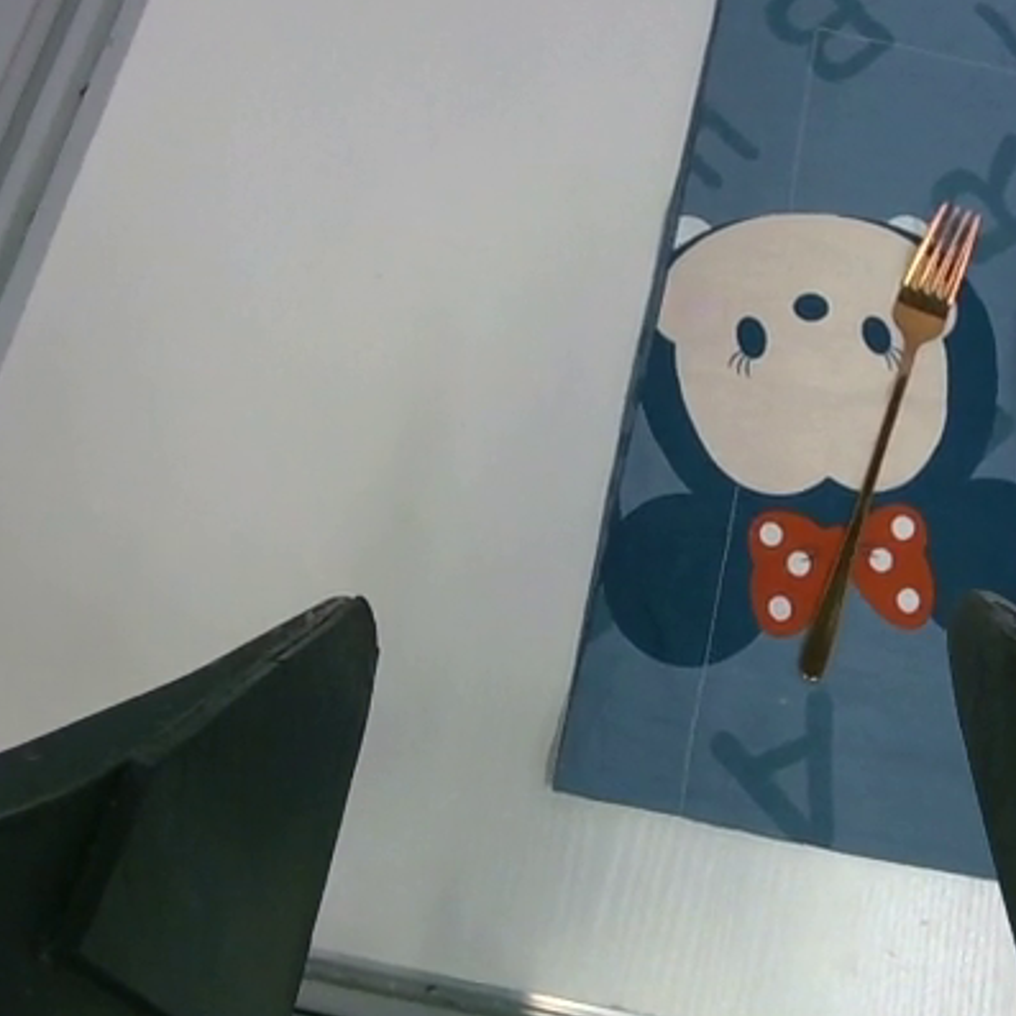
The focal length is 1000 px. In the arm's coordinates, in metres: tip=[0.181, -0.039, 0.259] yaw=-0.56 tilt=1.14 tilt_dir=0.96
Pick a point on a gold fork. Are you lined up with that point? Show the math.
Gold fork: pixel (932, 280)
Going straight down, the gripper lands at: (598, 708)
Error right in the image ≈ 0.145 m
Error up in the image ≈ 0.187 m
Image right, in the arm's axes = (cos(yaw), sin(yaw)) = (cos(-0.56), sin(-0.56)) = (0.847, -0.531)
Image up, in the arm's axes = (-sin(yaw), cos(yaw)) = (0.531, 0.847)
Move = error right × image right + error up × image up = 0.145 × (0.847, -0.531) + 0.187 × (0.531, 0.847) = (0.222, 0.081) m
New position = tip + move = (0.181, -0.039) + (0.222, 0.081) = (0.403, 0.042) m
Distance to move = √(0.222² + 0.081²) = 0.236 m
Lined up (within 0.02 m)? 0.236 ≥ 0.02, so no
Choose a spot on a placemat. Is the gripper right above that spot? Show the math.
Placemat: pixel (881, 83)
Going straight down, the gripper lands at: (598, 708)
Error right in the image ≈ 0.128 m
Error up in the image ≈ 0.287 m
Image right, in the arm's axes = (cos(yaw), sin(yaw)) = (cos(-0.56), sin(-0.56)) = (0.847, -0.531)
Image up, in the arm's axes = (-sin(yaw), cos(yaw)) = (0.531, 0.847)
Move = error right × image right + error up × image up = 0.128 × (0.847, -0.531) + 0.287 × (0.531, 0.847) = (0.261, 0.175) m
New position = tip + move = (0.181, -0.039) + (0.261, 0.175) = (0.442, 0.136) m
Distance to move = √(0.261² + 0.175²) = 0.314 m
Lined up (within 0.02 m)? 0.314 ≥ 0.02, so no
